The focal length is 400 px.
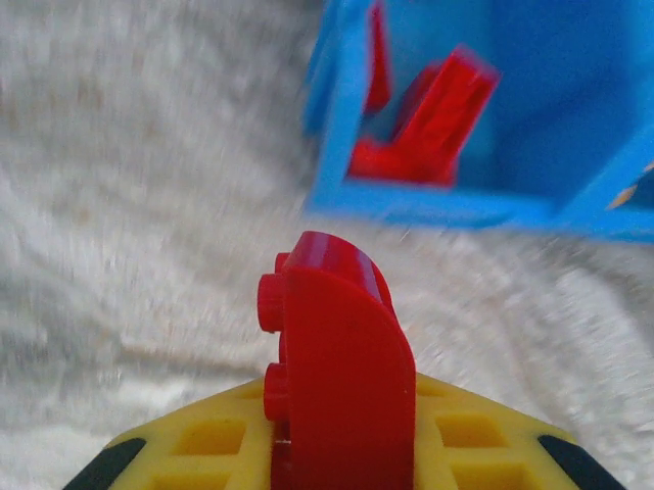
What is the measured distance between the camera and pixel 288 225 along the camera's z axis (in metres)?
0.251

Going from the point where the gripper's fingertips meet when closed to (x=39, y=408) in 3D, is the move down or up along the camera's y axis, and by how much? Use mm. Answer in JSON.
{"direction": "down", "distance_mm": 52}

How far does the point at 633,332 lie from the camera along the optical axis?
0.300 meters

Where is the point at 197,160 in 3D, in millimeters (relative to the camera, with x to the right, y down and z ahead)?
(-82, -52, 244)

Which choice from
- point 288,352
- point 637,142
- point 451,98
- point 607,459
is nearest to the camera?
point 288,352

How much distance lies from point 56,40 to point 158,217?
121mm

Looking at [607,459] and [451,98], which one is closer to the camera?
[451,98]

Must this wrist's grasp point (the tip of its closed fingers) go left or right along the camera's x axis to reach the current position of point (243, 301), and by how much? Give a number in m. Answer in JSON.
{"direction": "left", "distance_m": 0.054}

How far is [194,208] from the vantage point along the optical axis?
0.789ft

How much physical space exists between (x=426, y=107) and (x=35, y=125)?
22.2 centimetres

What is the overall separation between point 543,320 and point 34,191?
0.334 metres

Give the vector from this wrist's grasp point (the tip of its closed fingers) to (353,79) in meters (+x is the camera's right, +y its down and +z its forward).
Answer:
(0.007, -0.100, 0.062)

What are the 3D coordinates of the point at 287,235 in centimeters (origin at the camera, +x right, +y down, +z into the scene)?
(-2.8, -0.6, 25.0)

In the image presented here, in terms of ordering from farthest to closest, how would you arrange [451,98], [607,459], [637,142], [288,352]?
[607,459] → [451,98] → [637,142] → [288,352]

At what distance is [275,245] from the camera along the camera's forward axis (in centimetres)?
24.8

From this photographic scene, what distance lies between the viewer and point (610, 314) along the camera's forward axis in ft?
0.975

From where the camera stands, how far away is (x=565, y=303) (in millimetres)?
290

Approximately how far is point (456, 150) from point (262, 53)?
0.463 ft

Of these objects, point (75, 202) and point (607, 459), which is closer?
point (75, 202)

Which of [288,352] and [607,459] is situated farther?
[607,459]

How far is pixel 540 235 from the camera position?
0.956 ft

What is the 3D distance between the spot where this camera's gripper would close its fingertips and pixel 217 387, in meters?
0.161

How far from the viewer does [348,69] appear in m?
0.155

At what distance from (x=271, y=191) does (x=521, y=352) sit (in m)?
0.203

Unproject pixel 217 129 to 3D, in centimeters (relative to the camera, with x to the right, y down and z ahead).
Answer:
(-7.1, -7.3, 24.9)

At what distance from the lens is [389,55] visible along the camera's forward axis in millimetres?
279

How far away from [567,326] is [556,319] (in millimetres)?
11
